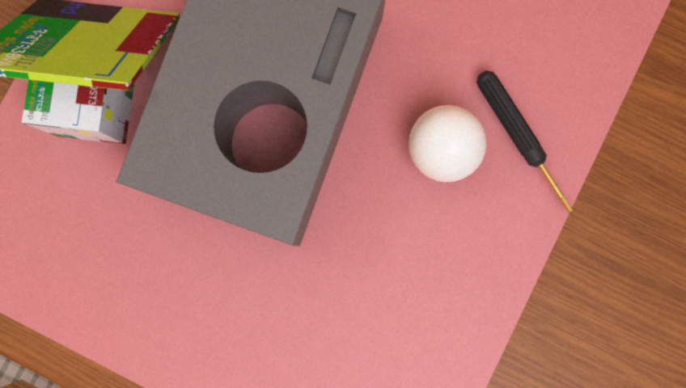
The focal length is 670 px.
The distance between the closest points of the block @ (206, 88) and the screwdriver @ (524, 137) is 2.5 inches.
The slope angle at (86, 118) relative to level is 0°.
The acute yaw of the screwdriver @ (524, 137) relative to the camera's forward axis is 31°.
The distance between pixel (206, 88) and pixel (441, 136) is 4.9 inches.
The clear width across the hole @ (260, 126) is 1.9 inches.
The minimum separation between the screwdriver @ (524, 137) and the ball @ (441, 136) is 0.7 inches.
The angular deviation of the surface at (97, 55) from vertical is 41°.
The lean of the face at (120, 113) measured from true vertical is 0°.
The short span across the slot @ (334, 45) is 0.4 inches.
